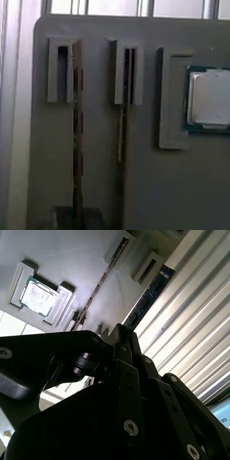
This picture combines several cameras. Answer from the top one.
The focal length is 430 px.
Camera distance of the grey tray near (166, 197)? 268 millimeters
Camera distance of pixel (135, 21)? 252 millimeters
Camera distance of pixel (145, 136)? 261 millimeters
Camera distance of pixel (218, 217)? 275 millimeters
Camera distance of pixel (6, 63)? 250 millimeters
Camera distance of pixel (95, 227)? 143 millimeters
